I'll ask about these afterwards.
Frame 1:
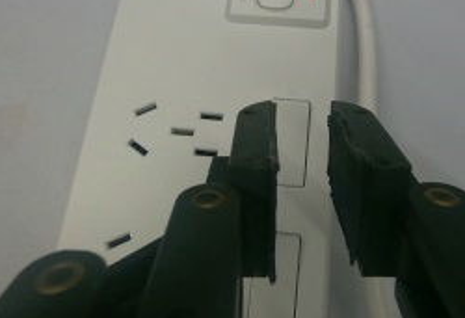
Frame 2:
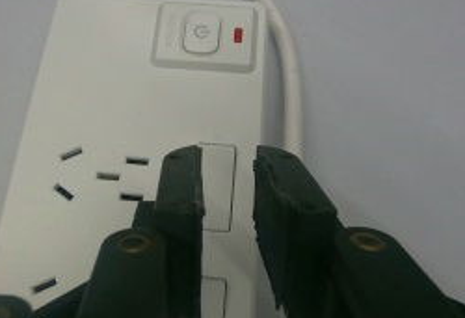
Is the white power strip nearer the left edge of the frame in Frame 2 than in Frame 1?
Yes
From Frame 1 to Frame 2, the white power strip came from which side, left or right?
Right
